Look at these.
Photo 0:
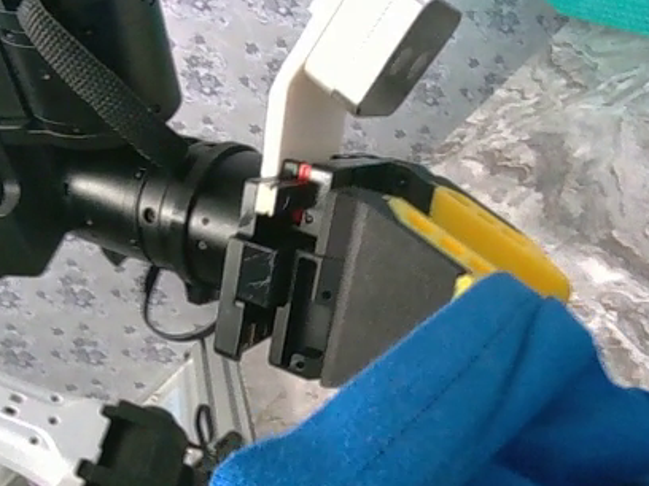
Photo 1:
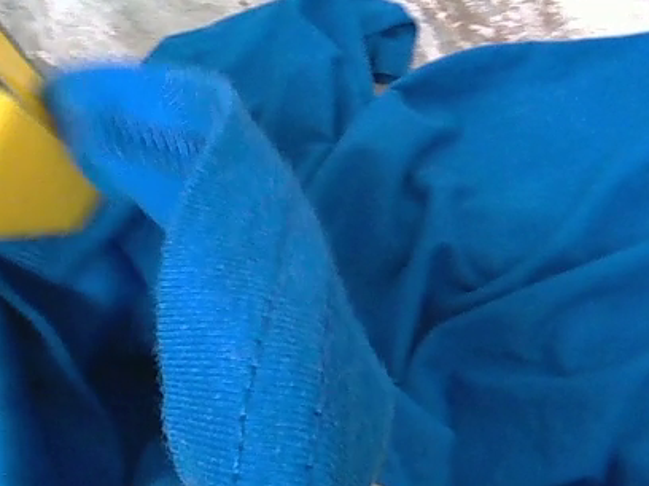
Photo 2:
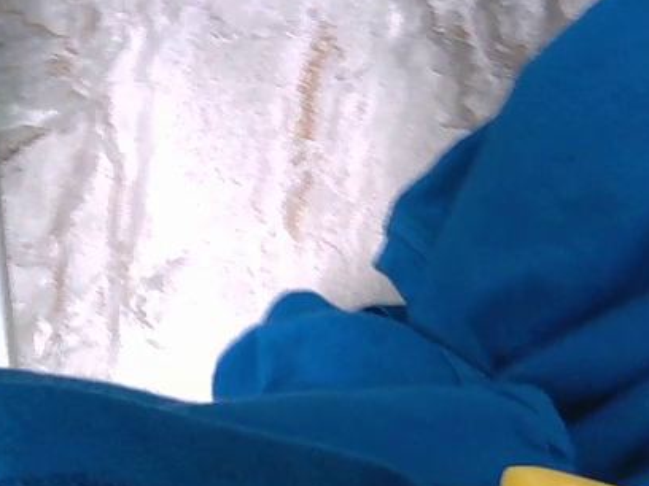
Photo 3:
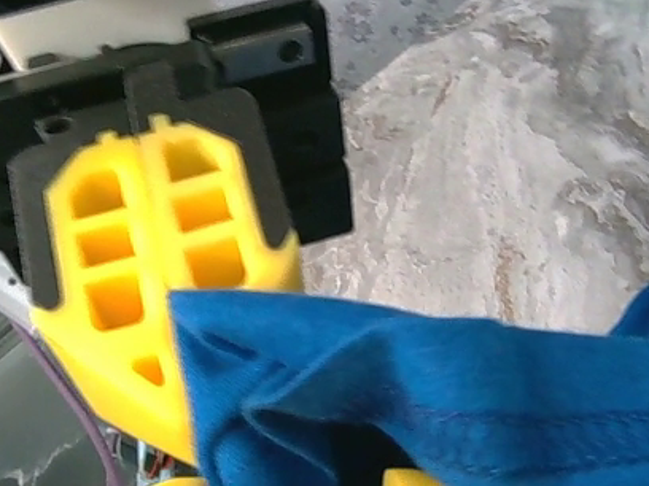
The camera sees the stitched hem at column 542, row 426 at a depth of 0.073 m.
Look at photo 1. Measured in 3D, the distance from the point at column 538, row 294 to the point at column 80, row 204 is 0.184 m.
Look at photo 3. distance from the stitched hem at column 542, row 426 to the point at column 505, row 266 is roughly 0.360 m
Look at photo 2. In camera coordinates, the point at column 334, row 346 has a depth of 0.219 m.
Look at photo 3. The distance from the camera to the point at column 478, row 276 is 0.429 m.
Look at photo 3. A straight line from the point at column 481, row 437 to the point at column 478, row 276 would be 0.367 m long.
